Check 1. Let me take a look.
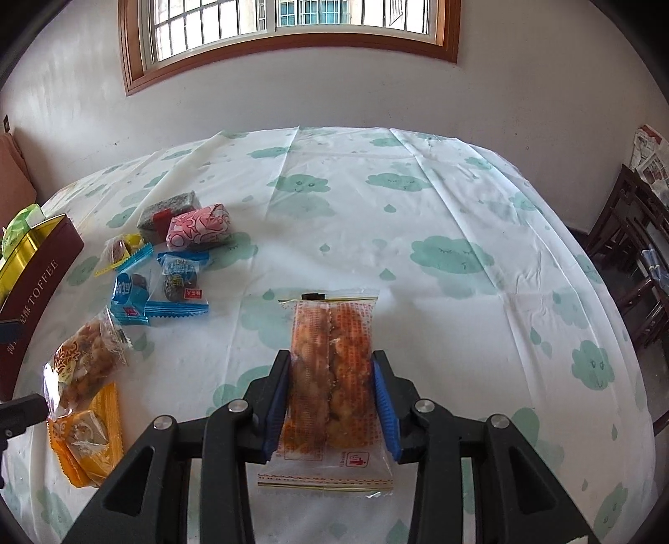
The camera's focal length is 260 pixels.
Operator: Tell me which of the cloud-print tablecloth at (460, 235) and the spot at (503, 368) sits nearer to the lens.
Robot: The spot at (503, 368) is closest.
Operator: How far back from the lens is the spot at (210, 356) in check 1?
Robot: It's 13.0 cm away.
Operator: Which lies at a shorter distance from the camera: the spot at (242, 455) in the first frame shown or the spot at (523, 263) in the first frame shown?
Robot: It's the spot at (242, 455) in the first frame shown.
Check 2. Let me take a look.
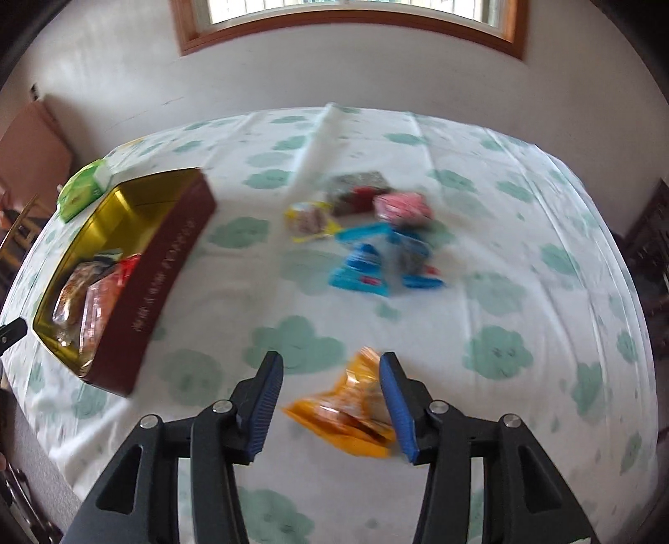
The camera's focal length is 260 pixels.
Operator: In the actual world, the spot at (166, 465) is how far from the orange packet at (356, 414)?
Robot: About 9.6 cm, straight-line.
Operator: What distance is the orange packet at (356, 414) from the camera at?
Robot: 12.2 cm from the camera.
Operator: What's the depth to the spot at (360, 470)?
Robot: I'd say 13.0 cm.
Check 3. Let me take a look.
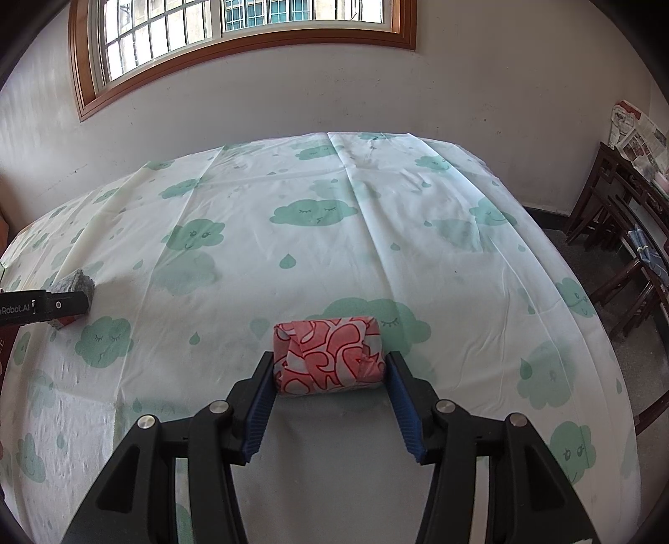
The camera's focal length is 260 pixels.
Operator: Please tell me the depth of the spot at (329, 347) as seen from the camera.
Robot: The spot at (329, 347) sits about 10.7 cm away.
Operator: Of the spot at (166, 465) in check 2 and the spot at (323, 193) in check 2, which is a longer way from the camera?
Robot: The spot at (323, 193) in check 2, by depth.
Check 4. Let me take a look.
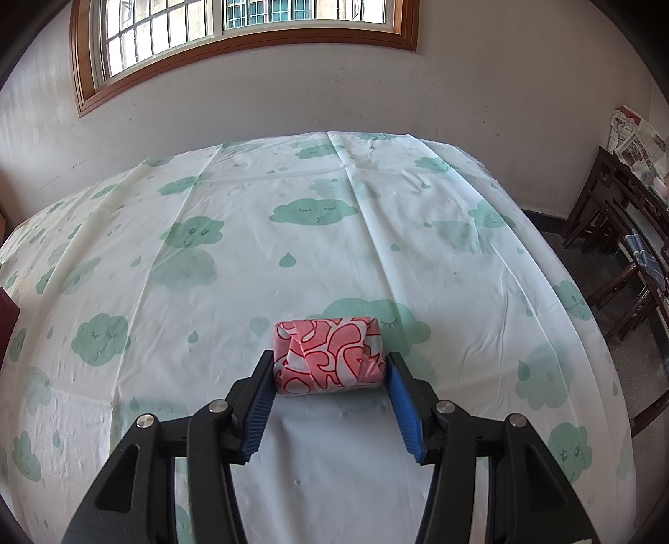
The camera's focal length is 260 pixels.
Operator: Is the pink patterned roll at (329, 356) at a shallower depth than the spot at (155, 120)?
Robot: yes
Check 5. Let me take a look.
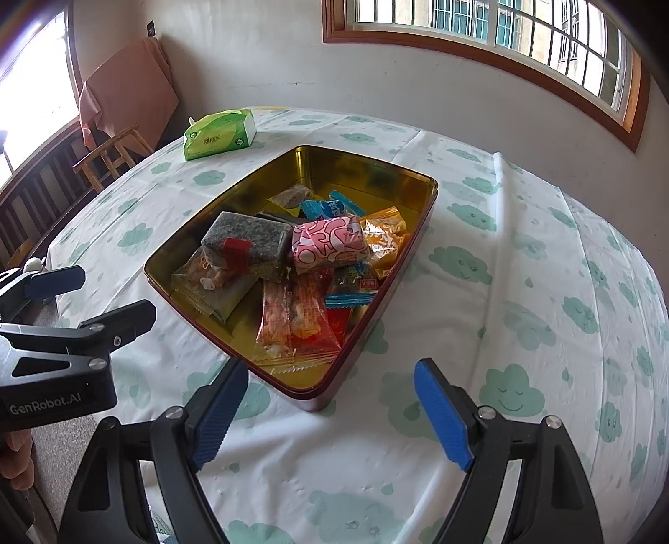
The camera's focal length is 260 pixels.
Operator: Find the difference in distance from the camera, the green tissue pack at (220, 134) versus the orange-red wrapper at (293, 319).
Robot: About 21.0 cm further away.
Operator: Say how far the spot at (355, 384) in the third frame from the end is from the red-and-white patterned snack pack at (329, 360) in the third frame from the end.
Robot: About 1.5 cm, straight-line.
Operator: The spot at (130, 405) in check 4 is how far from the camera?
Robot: Close to 10.3 cm.
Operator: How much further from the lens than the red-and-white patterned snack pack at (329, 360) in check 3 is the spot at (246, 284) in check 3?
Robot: By about 5.8 cm.
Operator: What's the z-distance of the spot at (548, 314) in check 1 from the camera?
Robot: Estimated at 14.5 cm.
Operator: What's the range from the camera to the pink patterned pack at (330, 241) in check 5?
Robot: Roughly 16.3 cm.
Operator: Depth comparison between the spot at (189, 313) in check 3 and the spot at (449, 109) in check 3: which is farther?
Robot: The farther one is the spot at (449, 109) in check 3.
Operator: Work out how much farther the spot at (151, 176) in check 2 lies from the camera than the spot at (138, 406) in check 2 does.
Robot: Around 9.2 cm deeper.
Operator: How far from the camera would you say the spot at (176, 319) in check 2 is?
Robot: The spot at (176, 319) in check 2 sits about 19.1 cm away.
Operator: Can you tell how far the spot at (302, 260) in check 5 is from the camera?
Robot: Somewhere near 16.4 cm.
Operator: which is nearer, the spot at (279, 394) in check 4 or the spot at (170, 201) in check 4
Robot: That would be the spot at (279, 394) in check 4.
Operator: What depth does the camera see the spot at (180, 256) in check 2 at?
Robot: Roughly 21.5 cm from the viewpoint.
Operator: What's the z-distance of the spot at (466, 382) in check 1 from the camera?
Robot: 11.9 cm or so.
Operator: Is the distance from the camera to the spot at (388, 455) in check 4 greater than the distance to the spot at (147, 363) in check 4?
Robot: no
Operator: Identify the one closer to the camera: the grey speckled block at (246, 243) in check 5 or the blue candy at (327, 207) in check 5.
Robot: That would be the grey speckled block.
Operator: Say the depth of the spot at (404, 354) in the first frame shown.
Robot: Around 13.2 cm.
